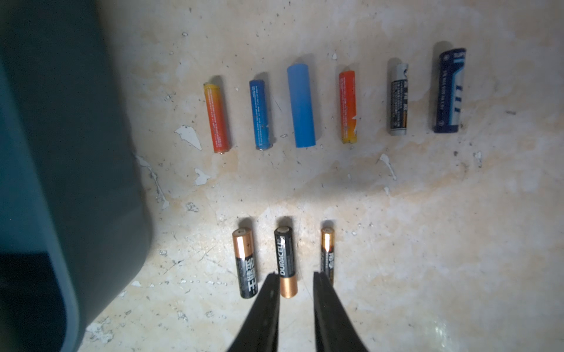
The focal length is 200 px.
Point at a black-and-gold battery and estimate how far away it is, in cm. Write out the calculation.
Position in the image: (283, 232)
Opposite edges: (282, 226), (289, 297)
Size in the image = √((289 − 282)² + (297 − 226)²) = 71 px
Actual size ≈ 5.1 cm
Distance from the camera = focal length × actual size ÷ size in the image = 200 × 5.1 ÷ 71 = 14.4 cm
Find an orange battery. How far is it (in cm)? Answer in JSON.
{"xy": [212, 92], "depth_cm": 12.7}
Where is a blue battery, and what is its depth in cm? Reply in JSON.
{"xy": [451, 59], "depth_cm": 12.1}
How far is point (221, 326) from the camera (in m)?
0.168
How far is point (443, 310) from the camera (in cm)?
16.2
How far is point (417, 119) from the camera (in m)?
0.138
